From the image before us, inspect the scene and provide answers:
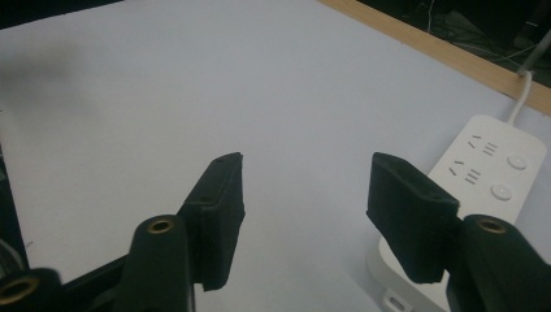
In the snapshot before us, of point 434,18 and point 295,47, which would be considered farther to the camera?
point 434,18

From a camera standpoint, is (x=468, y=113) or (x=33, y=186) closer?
(x=33, y=186)

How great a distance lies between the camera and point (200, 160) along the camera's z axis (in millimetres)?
281

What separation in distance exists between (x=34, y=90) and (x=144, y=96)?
139 millimetres

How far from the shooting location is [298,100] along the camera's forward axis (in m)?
0.339

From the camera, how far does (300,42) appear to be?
0.424 m

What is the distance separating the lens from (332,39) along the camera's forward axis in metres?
0.429

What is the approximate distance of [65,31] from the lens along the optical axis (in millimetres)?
437

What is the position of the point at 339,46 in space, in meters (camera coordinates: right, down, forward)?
(0.096, -0.163, 0.418)

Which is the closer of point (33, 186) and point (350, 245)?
point (350, 245)

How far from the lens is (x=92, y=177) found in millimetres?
265

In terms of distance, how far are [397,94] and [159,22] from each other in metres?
0.387

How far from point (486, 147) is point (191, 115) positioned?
0.974 feet

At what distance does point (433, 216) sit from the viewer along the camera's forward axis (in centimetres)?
7.0

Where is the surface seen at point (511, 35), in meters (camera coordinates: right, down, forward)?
(1.296, -0.658, 1.540)

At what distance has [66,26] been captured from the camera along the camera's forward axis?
447mm

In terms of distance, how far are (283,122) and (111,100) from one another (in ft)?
0.686

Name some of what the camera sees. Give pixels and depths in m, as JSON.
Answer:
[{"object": "strip", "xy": [484, 172], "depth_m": 0.235}]
